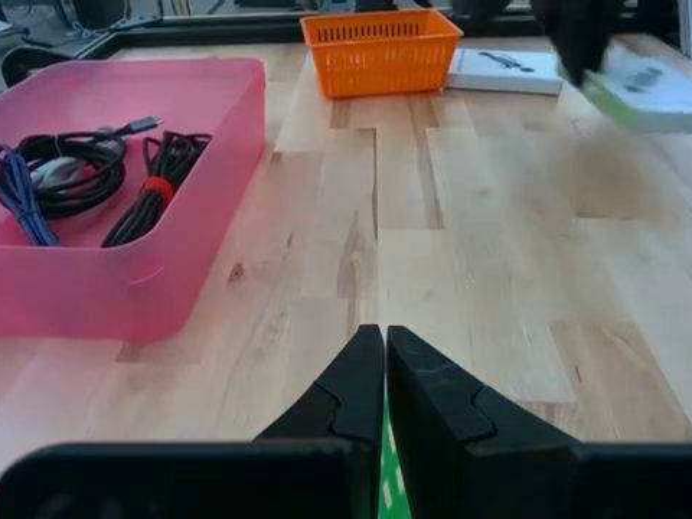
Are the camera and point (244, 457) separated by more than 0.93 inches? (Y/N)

Y.

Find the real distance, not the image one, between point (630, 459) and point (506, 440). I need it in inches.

0.9 inches.

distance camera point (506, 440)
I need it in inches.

2.3 inches.

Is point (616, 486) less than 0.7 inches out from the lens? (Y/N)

N.

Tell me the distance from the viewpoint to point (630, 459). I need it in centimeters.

3.5 centimeters.

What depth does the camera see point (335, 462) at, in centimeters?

3.4 centimeters.

